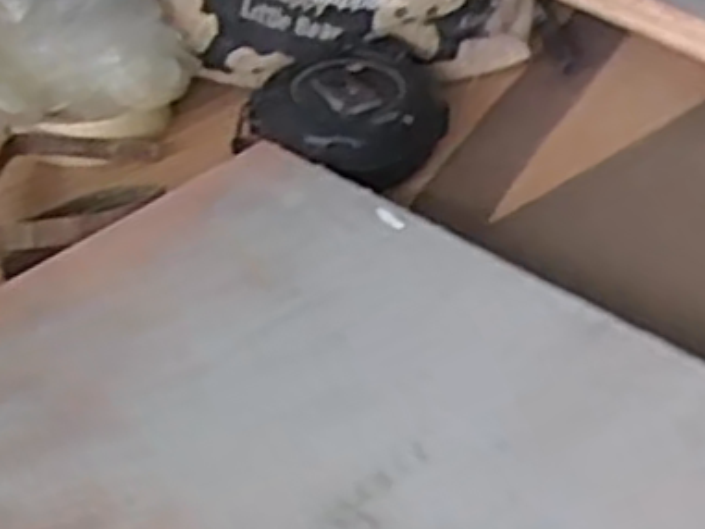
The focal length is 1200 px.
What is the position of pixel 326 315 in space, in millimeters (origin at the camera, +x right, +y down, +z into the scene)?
(-10, 20, 475)

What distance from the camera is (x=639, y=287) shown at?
497 mm

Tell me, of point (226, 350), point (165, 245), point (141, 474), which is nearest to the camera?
point (141, 474)

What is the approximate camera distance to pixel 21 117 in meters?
0.575

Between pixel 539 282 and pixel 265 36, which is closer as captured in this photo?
pixel 539 282

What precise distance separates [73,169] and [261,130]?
0.099m

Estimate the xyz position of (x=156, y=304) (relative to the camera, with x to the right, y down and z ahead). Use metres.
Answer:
(-0.079, 0.016, 0.482)

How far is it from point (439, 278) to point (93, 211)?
0.160 m

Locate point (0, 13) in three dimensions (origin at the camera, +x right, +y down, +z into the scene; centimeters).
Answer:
(-16.0, -11.4, 53.9)

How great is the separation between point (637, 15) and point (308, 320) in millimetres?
279

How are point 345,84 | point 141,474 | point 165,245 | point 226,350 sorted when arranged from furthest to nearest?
1. point 345,84
2. point 165,245
3. point 226,350
4. point 141,474

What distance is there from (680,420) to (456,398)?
7.6cm

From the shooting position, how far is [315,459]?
0.415m

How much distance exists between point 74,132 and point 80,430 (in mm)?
212

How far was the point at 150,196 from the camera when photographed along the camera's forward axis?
55.0 cm

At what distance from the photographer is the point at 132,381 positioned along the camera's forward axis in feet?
1.474

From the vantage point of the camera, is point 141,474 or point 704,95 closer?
point 141,474

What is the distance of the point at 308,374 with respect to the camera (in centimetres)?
44.9

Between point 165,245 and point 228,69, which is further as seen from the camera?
point 228,69

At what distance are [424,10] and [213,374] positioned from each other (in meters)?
0.251

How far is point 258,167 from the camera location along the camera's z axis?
1.846 feet

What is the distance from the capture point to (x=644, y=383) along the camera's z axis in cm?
43.3

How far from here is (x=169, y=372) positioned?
1.486 feet
